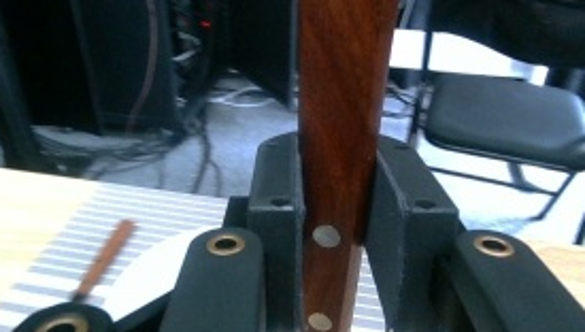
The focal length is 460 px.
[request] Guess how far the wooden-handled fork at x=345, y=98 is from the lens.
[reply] around 3.2 in
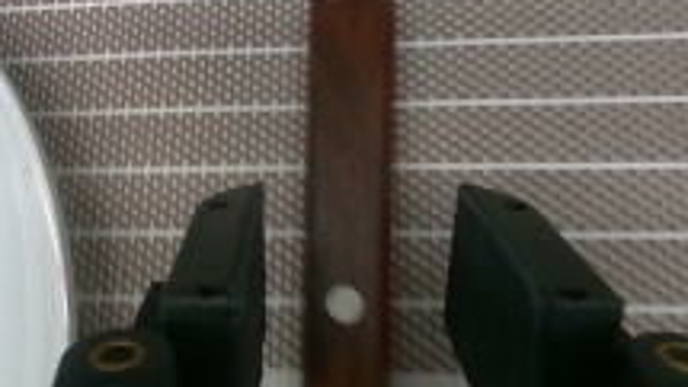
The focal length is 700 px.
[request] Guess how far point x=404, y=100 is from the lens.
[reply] around 5.3 in
